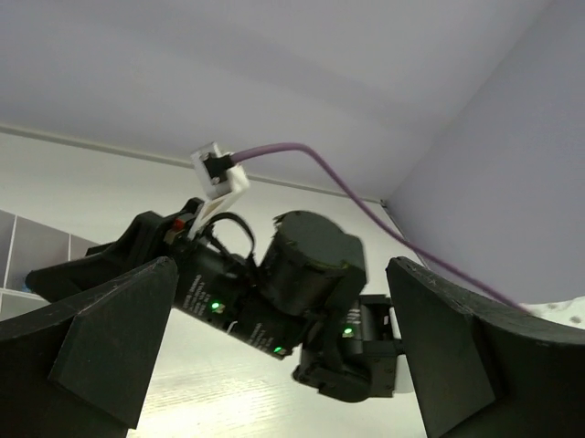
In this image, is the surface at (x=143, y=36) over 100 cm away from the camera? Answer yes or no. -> no
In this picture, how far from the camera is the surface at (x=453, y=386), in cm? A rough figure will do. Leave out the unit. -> 9
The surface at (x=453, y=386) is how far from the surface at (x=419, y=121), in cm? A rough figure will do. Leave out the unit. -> 98
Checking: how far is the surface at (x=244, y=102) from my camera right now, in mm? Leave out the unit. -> 755
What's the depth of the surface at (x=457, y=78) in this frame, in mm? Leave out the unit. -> 899
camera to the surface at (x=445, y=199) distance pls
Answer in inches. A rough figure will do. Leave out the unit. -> 39
